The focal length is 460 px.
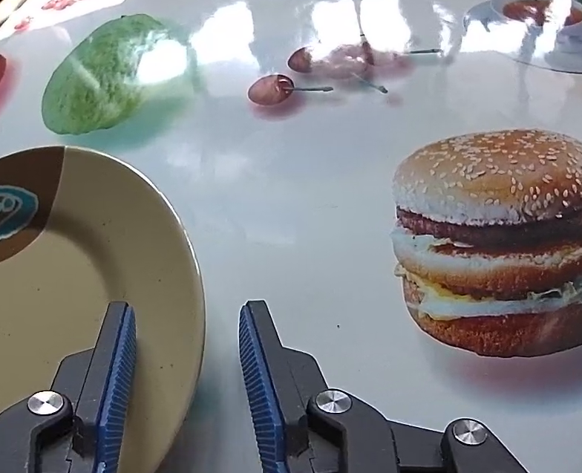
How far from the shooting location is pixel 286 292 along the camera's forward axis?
13.9 cm

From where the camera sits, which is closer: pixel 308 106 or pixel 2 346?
pixel 2 346

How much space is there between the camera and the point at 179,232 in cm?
12.9

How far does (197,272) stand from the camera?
0.402 feet

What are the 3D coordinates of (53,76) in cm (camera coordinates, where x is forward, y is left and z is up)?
(21.1, 12.6, 8.6)

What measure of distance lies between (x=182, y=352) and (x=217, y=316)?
0.026 meters

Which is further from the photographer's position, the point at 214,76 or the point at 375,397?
the point at 214,76

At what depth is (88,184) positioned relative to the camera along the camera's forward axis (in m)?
0.147

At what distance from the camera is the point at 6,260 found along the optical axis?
14.6cm

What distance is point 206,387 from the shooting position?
0.127m

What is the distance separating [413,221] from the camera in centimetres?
14.6

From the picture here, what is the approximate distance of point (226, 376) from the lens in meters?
0.128

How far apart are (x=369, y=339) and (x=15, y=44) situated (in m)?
0.274

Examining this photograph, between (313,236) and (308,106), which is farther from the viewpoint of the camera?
(308,106)

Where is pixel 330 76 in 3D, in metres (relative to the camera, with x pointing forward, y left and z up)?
(0.182, -0.018, 0.066)

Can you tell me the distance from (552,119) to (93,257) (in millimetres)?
182

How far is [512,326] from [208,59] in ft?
0.551

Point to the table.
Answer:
(332, 153)
